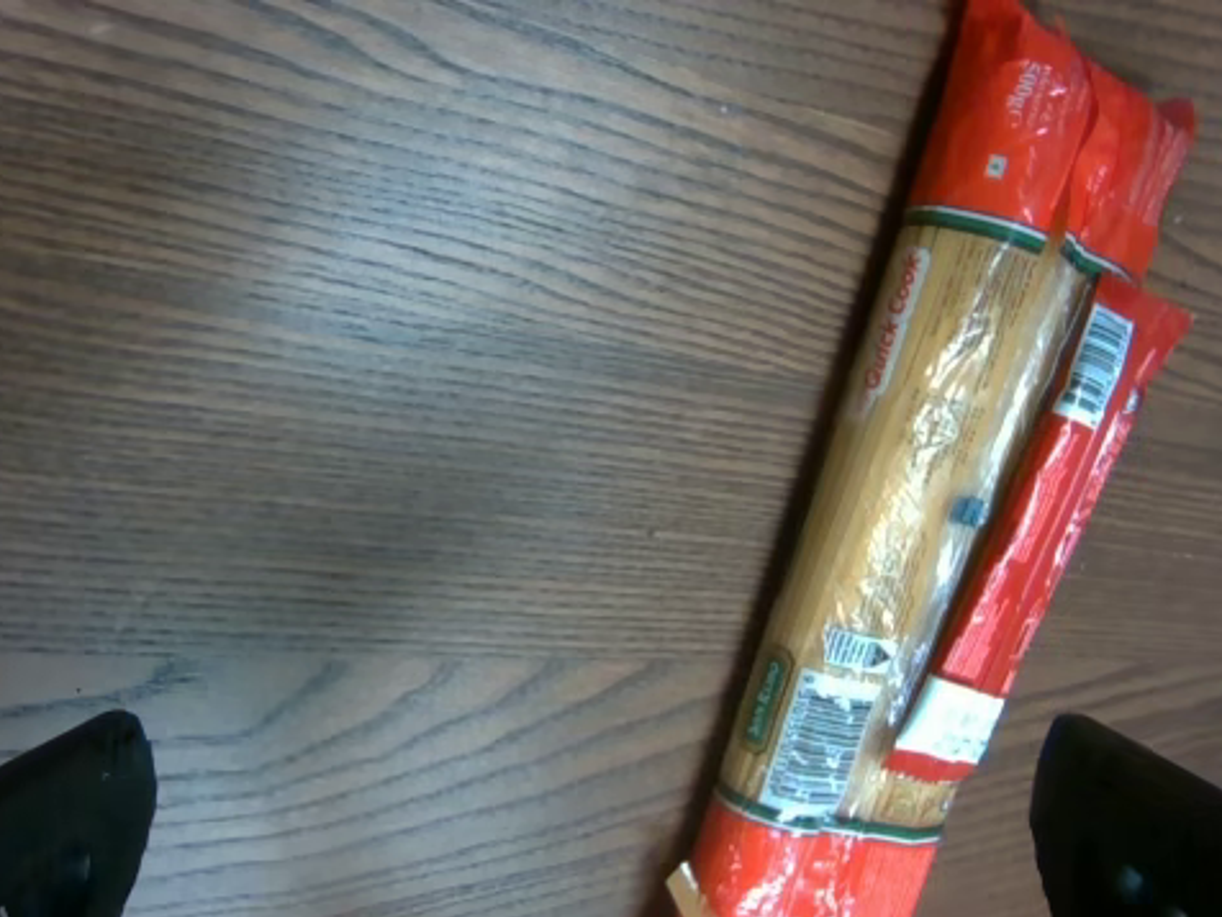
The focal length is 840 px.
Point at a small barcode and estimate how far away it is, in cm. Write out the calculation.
Pixel: (1100, 358)
Endpoints: (1077, 419), (1117, 313)
Size in pixels = sqrt((1117 - 1077)^2 + (419 - 313)^2) = 113 px
Actual size: about 3.2 cm
Depth = focal length * actual size / size in pixels = 840 * 3.2 / 113 = 23.8 cm
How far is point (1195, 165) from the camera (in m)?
0.289
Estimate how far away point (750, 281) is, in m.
0.236
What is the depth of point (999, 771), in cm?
32.5
